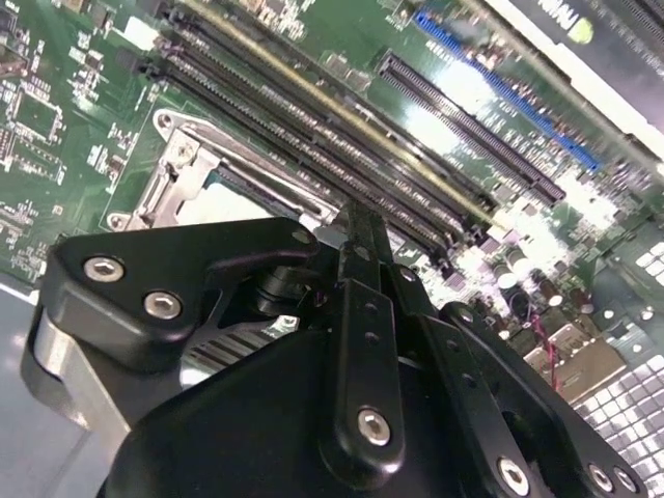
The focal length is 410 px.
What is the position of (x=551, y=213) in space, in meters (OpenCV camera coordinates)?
(0.097, -0.015, 0.179)

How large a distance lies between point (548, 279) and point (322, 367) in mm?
158

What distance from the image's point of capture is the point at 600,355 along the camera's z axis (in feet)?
0.604

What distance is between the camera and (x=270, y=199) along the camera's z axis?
0.177m

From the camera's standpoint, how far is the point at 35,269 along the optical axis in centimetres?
20.9

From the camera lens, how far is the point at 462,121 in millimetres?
157

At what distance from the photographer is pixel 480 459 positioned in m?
0.065

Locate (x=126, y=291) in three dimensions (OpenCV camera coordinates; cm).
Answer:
(-3.5, 0.7, 6.9)

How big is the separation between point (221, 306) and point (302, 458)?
46 mm

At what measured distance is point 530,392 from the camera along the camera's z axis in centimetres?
9.5

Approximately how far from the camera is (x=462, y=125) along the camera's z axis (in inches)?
6.19

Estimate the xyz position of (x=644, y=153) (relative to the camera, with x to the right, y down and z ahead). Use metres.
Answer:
(0.076, -0.023, 0.099)

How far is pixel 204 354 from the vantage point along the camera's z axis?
0.230 m

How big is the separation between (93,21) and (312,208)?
0.108 m

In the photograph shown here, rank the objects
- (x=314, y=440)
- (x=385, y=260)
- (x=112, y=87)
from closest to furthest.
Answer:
1. (x=314, y=440)
2. (x=385, y=260)
3. (x=112, y=87)

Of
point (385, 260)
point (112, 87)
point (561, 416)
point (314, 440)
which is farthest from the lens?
point (112, 87)

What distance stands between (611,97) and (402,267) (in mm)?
69

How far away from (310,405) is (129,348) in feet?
0.103

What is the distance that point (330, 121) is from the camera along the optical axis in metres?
0.163

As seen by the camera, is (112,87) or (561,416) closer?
(561,416)

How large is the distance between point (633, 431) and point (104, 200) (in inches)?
9.56

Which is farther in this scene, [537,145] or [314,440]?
[537,145]

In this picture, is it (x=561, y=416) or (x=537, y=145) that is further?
(x=537, y=145)
